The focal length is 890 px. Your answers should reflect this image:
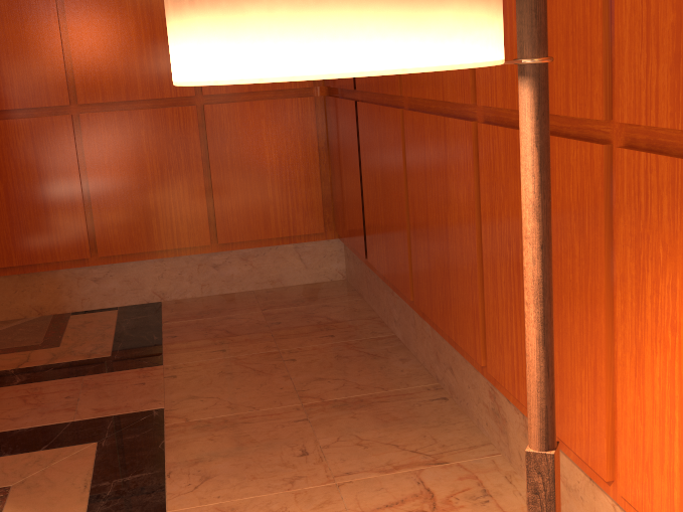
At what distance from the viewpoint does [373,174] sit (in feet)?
12.8

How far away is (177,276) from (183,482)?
2.25 m

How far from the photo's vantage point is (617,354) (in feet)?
6.06

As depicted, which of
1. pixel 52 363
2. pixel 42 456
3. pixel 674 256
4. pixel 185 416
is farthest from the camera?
pixel 52 363

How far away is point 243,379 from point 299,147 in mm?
1653

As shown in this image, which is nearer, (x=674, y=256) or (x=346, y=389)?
(x=674, y=256)

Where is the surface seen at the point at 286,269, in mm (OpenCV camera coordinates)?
(-310, 73, 5029)

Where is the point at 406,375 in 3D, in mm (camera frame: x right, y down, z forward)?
(260, 474, 3527)

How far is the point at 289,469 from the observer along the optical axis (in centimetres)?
281

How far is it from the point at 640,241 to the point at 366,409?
1700 mm

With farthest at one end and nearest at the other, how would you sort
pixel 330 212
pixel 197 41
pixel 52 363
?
pixel 330 212 > pixel 52 363 > pixel 197 41

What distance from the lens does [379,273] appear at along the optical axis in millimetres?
4089

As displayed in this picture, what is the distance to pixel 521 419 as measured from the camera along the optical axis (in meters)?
2.59

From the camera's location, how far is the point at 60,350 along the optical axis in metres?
4.19

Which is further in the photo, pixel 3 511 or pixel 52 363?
pixel 52 363

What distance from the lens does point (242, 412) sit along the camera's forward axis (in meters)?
3.29

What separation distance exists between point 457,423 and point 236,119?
236 cm

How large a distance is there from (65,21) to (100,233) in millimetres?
1089

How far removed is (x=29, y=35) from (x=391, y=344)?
2376 millimetres

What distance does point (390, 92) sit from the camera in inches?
135

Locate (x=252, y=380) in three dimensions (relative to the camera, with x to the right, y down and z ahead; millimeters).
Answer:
(-355, 502, 3606)

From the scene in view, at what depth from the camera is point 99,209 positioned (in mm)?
4718

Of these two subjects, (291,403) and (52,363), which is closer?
(291,403)
